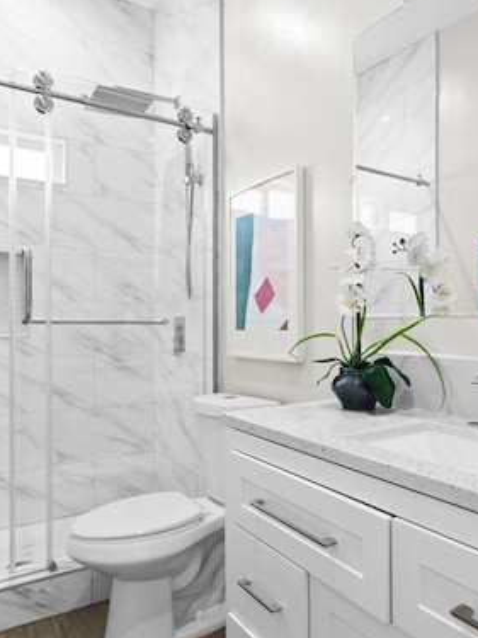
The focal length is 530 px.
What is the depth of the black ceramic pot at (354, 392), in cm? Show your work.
Edges: (331, 390), (371, 390)
True size ~ 10.7 cm
Size in pixels = 371 - 331 = 40 px
Depth = focal length * true size / size in pixels = 530 * 10.7 / 40 = 141.8 cm
